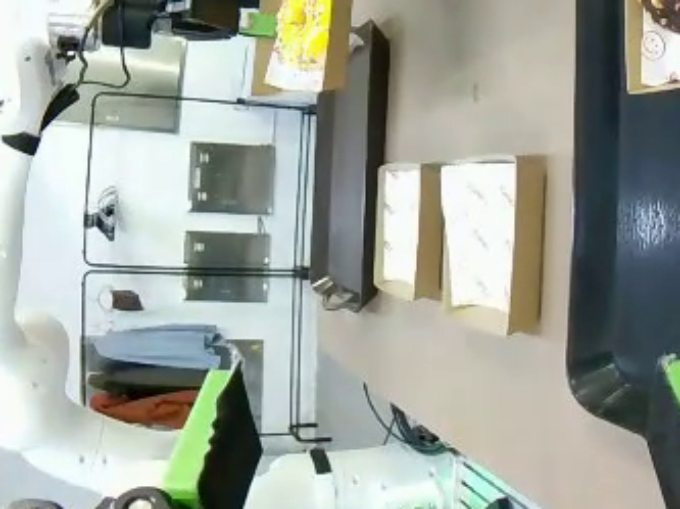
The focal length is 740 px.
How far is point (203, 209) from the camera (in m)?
4.075
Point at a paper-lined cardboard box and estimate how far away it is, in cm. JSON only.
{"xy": [407, 232], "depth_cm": 81.9}
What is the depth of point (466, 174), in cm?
66.2
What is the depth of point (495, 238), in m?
0.637
